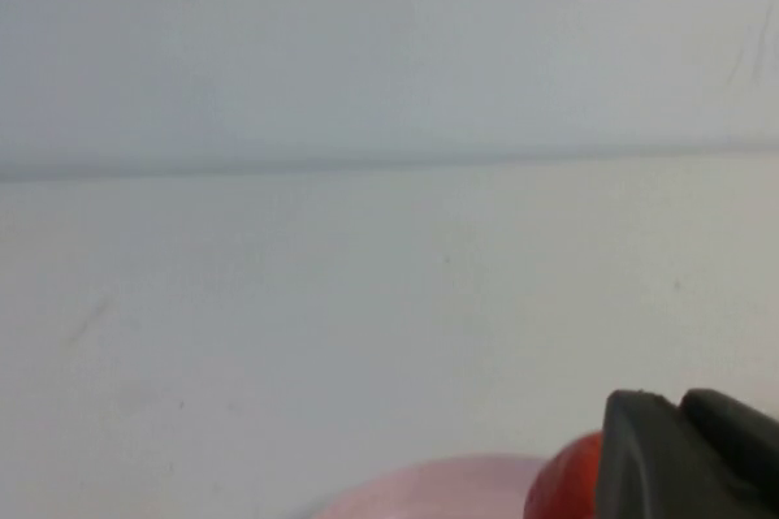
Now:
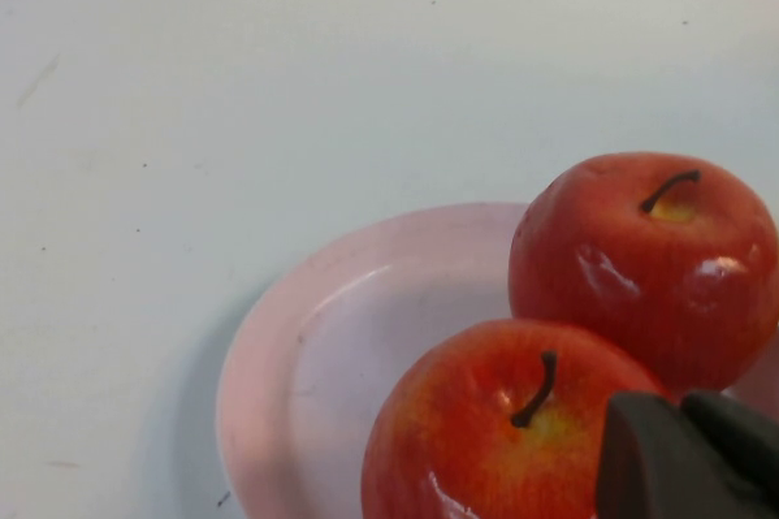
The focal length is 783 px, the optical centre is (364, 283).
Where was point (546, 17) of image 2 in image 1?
[550, 275]
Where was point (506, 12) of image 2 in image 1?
[514, 269]
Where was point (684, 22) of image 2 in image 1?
[675, 287]
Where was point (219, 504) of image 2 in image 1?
out of view
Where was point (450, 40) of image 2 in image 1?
[464, 292]
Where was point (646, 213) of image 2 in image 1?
hidden
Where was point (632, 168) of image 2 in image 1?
hidden
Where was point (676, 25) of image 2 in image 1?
[668, 289]
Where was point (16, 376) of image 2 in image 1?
out of view
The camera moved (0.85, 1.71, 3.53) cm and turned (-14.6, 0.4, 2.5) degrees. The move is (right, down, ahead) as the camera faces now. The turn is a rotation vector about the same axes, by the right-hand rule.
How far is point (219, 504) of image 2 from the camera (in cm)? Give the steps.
Match in image 1: out of view, so can't triangulate
Estimated depth: about 25.7 cm
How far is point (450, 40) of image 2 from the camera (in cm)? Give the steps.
Match in image 1: (464, 292)
Lens distortion: small
Without the rotation = (464, 292) rotated by (14.6, -0.4, -2.5) degrees = (457, 84)
Parallax in y = 84 - 40 = 44 px
Pixels from centre = 84 - 283 = -199 px
Depth = (focal length * move down - pixels from centre * move ahead) / parallax = (783 * 1.71 - (-199) * 3.53) / 44 = (1338.93 - (-702.47)) / 44 = 2041.4 / 44 = 46.4 cm
